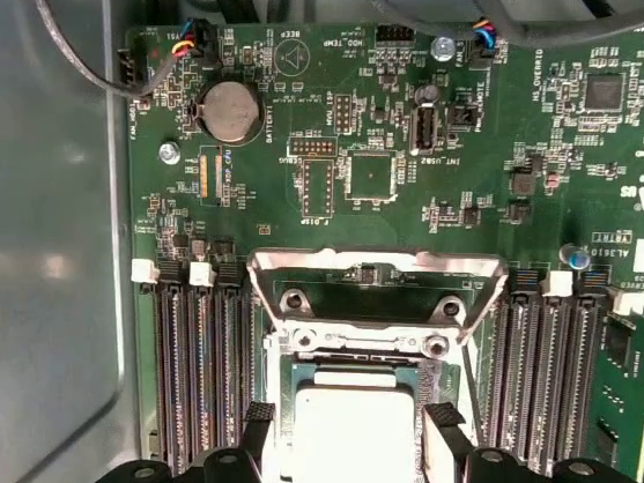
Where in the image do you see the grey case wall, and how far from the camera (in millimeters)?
(36, 246), 127 millimeters

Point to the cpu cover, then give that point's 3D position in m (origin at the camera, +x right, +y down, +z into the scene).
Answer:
(377,272), at (0.020, 0.011, 0.162)

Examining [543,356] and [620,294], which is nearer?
[620,294]

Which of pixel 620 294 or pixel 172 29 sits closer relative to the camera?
pixel 620 294

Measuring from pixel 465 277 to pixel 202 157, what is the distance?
102 millimetres

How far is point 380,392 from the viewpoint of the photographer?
159 millimetres

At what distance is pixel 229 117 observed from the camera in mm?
154

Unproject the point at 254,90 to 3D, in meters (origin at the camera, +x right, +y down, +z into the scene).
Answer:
(-0.023, -0.051, 0.153)

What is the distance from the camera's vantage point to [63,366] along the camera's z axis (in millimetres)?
140

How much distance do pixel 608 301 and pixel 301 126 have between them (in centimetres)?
11.6

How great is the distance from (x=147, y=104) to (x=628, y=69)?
0.16 metres

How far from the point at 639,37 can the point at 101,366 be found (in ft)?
0.69

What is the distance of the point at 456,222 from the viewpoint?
15.7 cm

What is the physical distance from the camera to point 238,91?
15.3 cm

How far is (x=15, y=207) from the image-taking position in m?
0.12

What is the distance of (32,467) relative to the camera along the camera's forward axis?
128 mm

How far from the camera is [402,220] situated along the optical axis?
6.26 inches

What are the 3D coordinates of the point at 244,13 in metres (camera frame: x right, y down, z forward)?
(-0.028, -0.083, 0.166)

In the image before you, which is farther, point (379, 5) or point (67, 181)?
point (67, 181)
